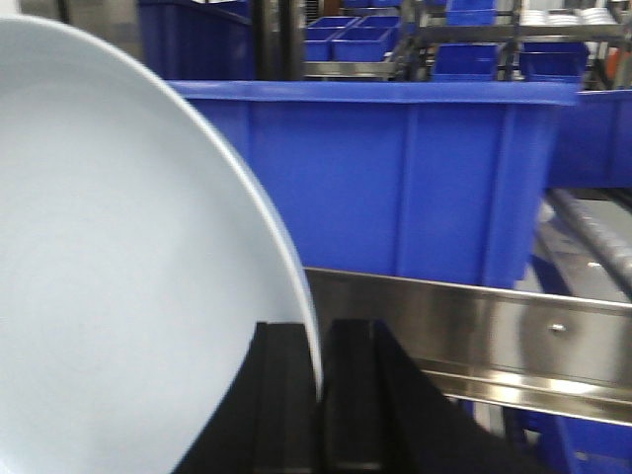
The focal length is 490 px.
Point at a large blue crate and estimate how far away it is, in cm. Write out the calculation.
Pixel: (405, 180)
Edge pixels: (374, 83), (374, 272)
Size in pixels = 272 - 83 = 189 px
Actual size ≈ 14.7 cm
Distance = focal length * actual size / size in pixels = 490 * 14.7 / 189 = 38.1 cm
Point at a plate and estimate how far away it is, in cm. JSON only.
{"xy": [148, 252], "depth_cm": 14.0}
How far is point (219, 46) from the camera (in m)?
0.960
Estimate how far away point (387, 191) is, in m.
0.369
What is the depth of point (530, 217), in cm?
36.2
